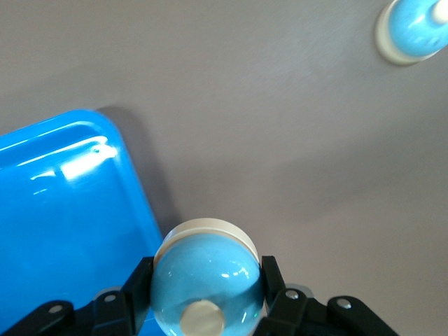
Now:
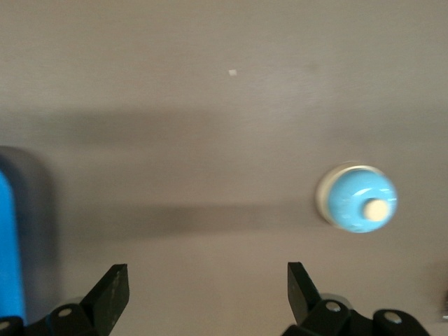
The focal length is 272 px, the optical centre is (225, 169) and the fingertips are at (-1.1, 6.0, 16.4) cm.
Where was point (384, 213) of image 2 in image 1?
out of view
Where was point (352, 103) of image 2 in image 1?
out of view
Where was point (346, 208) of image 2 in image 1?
[416, 30]
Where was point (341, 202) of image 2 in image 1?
[407, 28]
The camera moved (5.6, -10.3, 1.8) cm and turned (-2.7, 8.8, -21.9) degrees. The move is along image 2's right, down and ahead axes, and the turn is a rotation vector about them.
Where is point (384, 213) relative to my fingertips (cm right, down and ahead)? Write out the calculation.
Same point in image 1: out of view, so can't triangulate
Depth by eye ≈ 22.4 cm
Right of the camera = (x - centre x) · depth / focal length = (384 - 225) · 22.4 / 272 = 13.1 cm
Down from the camera = (y - centre y) · depth / focal length = (213 - 169) · 22.4 / 272 = 3.6 cm
From the fingertips = (right, down, depth) - fingertips = (13.1, 3.6, 22.4) - (-1.1, 6.0, 16.4) = (14.2, -2.4, 6.0) cm
Between the fingers? no
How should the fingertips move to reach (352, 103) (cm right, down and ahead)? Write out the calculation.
Same point in image 1: out of view, so can't triangulate
Depth by eye ≈ 24.4 cm
Right of the camera = (x - centre x) · depth / focal length = (352 - 225) · 24.4 / 272 = 11.4 cm
Down from the camera = (y - centre y) · depth / focal length = (103 - 169) · 24.4 / 272 = -5.9 cm
From the fingertips = (right, down, depth) - fingertips = (11.4, -5.9, 24.4) - (-1.1, 6.0, 16.4) = (12.5, -11.9, 8.0) cm
Between the fingers? no
